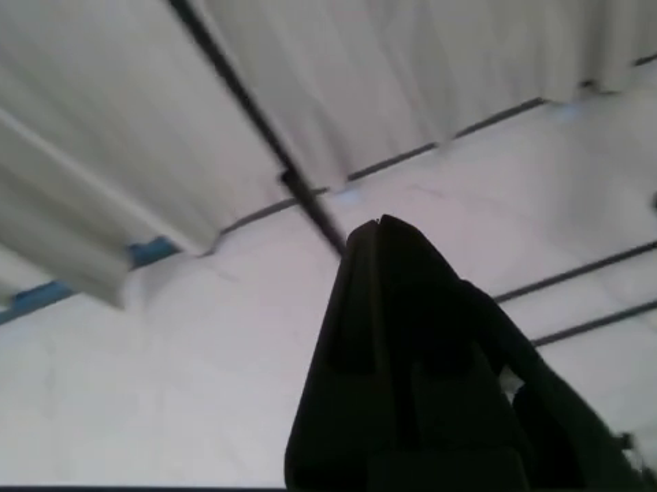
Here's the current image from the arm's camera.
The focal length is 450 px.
Query: what depth is point (422, 215) at
Answer in m.
Result: ~1.38 meters
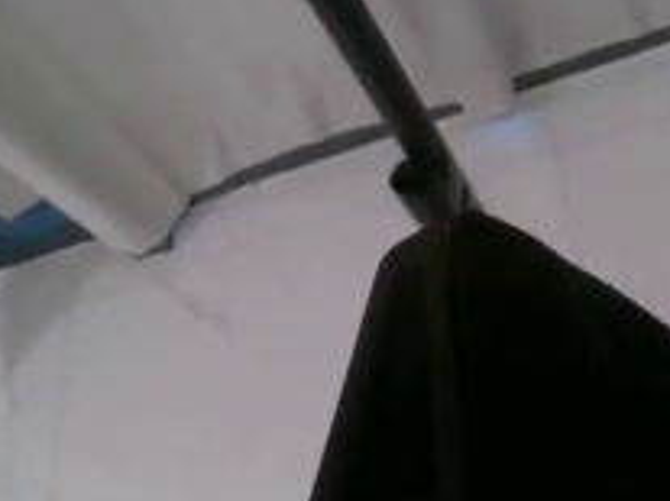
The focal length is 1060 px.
Query: what depth is point (584, 244) at
Answer in m.
Result: ~1.30 meters
